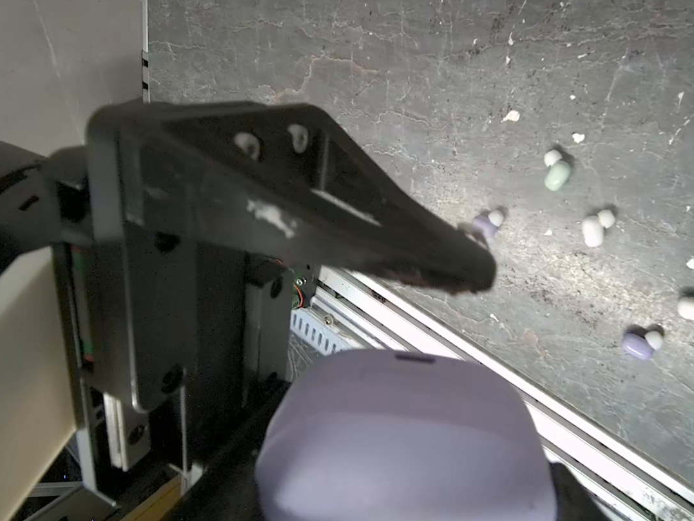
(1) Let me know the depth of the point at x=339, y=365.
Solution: 9.2 cm.
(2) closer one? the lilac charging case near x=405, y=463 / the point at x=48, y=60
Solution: The lilac charging case near x=405, y=463.
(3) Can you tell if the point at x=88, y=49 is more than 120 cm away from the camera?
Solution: No.
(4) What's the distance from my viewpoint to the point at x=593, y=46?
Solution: 26.9 cm.
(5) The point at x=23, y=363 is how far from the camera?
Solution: 11.1 cm.
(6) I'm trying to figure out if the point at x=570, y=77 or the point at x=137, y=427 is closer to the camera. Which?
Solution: The point at x=137, y=427.
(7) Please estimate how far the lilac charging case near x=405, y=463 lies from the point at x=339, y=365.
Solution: 2.3 cm.
